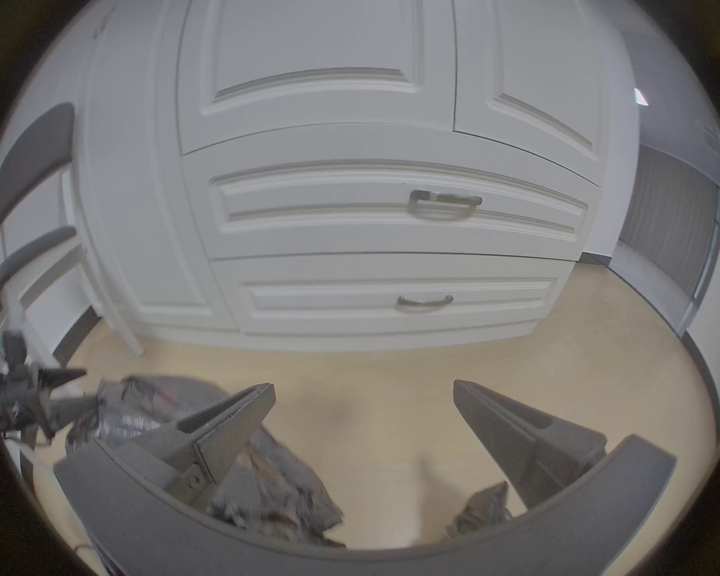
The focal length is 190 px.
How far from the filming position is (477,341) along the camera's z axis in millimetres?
465

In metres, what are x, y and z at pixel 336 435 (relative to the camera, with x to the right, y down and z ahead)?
(-0.043, 0.267, 0.303)

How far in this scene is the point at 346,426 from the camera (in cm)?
31.7

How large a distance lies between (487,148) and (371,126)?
16.7cm

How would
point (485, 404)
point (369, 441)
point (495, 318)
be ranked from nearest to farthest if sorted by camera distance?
point (485, 404) < point (369, 441) < point (495, 318)

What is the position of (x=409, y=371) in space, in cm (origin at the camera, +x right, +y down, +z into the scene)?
(11.3, 18.8, 41.5)

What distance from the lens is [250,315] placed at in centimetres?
37.2

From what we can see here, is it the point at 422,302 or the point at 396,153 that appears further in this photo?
the point at 422,302

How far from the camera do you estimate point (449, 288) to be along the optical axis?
0.35 m

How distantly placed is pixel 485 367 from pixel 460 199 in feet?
1.29

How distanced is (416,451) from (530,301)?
41.9 centimetres

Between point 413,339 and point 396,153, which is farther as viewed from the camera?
point 413,339

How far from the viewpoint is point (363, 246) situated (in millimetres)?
296

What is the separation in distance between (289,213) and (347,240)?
9.5 cm

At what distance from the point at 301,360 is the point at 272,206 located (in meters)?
0.34

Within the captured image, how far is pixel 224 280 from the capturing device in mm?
321

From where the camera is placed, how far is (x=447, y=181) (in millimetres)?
241

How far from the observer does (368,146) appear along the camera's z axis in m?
0.22

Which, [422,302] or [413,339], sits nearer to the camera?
[422,302]

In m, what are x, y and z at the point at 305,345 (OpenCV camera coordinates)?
(-0.128, 0.133, 0.439)

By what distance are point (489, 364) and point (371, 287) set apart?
0.36m

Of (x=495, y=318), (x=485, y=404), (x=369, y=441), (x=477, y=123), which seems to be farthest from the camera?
(x=495, y=318)

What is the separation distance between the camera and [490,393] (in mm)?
68
